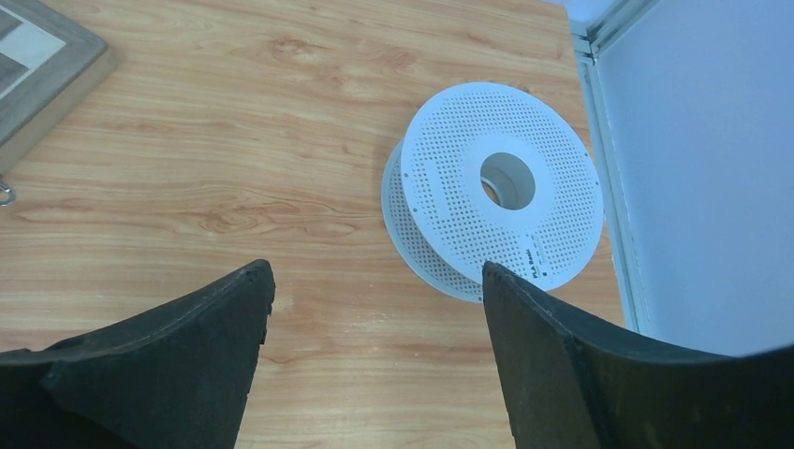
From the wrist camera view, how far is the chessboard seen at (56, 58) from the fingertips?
That's about 34.0 centimetres.
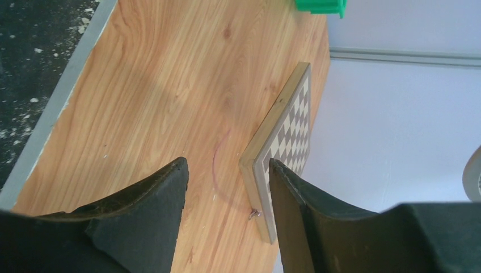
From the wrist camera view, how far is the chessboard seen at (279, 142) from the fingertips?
That's about 28.7 centimetres.
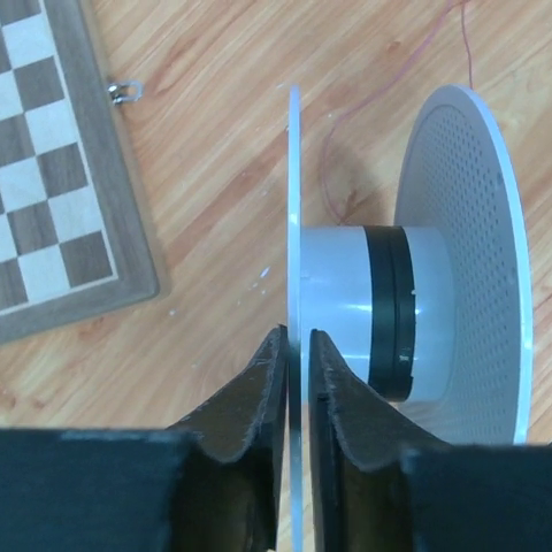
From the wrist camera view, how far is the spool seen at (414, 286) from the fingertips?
That's about 7.1 centimetres.
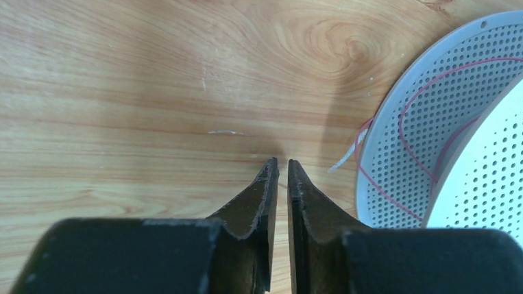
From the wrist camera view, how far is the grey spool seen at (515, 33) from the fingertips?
That's about 16.4 centimetres.
